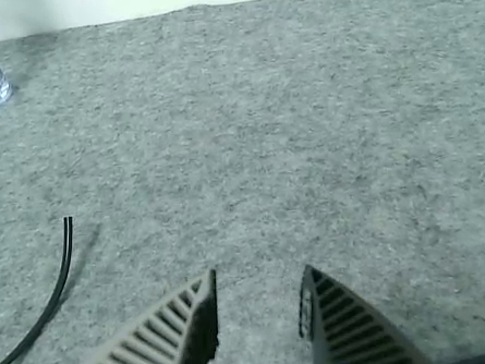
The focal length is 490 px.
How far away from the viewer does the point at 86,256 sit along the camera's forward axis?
0.848 ft

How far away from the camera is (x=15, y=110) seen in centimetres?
37.3

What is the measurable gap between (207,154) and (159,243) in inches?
2.64

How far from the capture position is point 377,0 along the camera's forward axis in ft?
1.270

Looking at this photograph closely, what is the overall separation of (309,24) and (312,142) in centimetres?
13.6

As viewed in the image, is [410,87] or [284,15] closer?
[410,87]

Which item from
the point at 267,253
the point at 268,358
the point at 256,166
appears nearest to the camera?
the point at 268,358

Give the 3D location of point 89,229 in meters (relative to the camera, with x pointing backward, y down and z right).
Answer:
(-0.272, 0.026, -0.083)

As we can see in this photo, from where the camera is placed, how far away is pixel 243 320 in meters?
0.214

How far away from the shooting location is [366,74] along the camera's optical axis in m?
0.323

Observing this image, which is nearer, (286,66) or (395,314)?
(395,314)

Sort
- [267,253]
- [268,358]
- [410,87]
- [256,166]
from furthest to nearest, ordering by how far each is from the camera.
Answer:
[410,87]
[256,166]
[267,253]
[268,358]

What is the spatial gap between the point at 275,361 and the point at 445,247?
0.306ft

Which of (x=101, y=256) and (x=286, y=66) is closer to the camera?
(x=101, y=256)

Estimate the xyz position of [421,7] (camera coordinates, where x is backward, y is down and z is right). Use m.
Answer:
(-0.367, -0.130, 0.134)

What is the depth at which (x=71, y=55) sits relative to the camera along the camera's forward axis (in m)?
0.415

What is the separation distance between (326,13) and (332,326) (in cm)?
33.0

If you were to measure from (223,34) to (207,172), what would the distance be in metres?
0.156

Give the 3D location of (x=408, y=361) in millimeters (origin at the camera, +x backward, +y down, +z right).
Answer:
(-90, 34, 31)

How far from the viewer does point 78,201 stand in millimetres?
290

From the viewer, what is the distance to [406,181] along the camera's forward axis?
0.827ft

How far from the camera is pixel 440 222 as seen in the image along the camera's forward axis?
0.753 ft

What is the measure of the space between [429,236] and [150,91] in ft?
0.727
